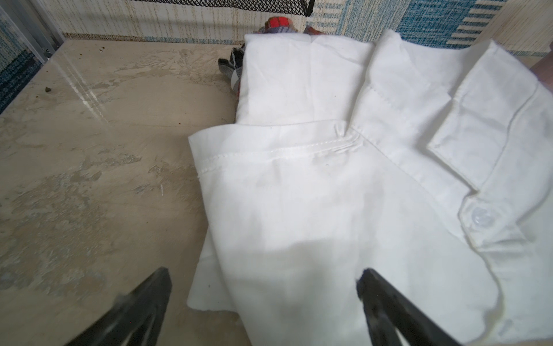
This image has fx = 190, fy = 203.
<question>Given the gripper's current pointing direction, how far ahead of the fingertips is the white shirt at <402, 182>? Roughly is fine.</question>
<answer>roughly 2 in</answer>
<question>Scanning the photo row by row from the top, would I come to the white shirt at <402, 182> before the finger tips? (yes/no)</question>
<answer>yes</answer>
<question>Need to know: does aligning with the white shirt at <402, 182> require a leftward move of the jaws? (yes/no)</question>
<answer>no</answer>
